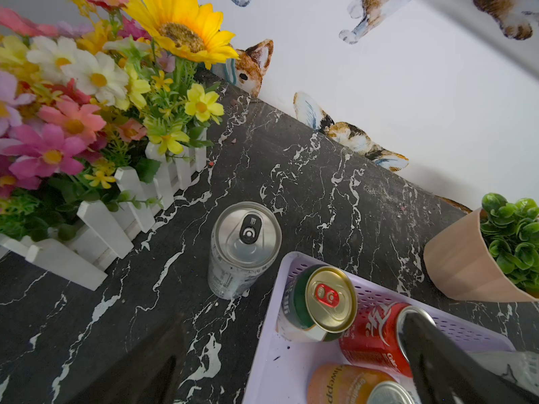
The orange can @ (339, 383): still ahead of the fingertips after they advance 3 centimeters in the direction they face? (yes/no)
yes
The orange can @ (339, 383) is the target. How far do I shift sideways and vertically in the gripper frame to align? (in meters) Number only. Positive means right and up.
(0.041, -0.161)
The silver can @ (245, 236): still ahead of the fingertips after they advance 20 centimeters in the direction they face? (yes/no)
no
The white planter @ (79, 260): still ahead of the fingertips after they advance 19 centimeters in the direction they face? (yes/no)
no
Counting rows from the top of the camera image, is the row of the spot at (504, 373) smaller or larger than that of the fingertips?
larger
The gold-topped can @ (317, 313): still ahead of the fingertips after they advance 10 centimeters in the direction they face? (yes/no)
no
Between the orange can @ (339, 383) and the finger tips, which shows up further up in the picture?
the finger tips
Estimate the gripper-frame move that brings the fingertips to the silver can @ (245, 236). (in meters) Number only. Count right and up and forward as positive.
(-0.042, -0.020, 0.087)
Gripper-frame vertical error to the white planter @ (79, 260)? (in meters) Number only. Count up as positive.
-0.046
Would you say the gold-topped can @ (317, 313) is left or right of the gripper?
right
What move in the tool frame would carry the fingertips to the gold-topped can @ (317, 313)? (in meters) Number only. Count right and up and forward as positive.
(0.017, -0.091, 0.075)
